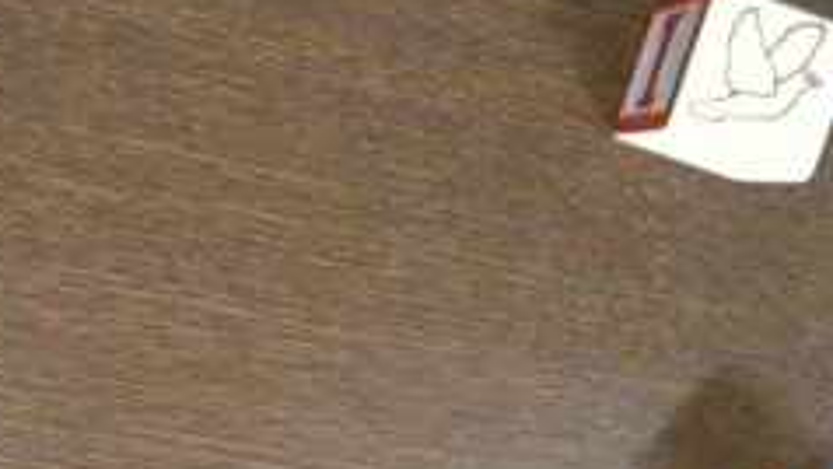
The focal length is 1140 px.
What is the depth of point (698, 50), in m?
0.209
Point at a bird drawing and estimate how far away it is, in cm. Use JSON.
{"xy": [768, 64], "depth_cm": 21.1}
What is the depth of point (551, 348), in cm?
24.5
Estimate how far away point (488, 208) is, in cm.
24.0
